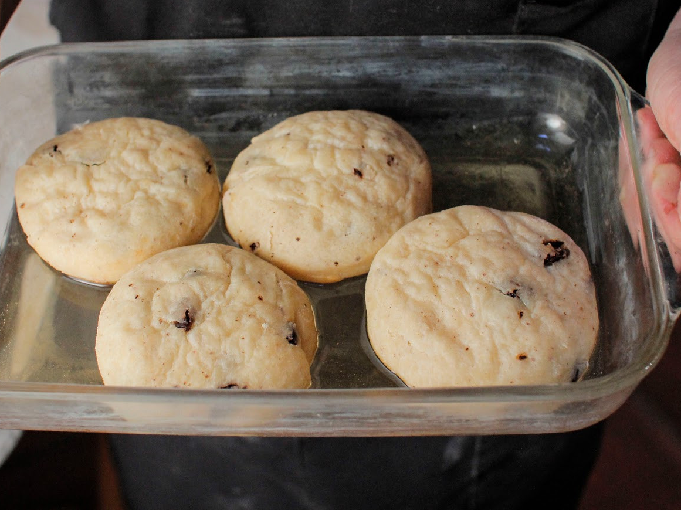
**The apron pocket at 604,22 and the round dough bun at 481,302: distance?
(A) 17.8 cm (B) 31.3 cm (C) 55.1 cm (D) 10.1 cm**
A

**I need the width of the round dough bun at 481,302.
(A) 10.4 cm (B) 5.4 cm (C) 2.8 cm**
A

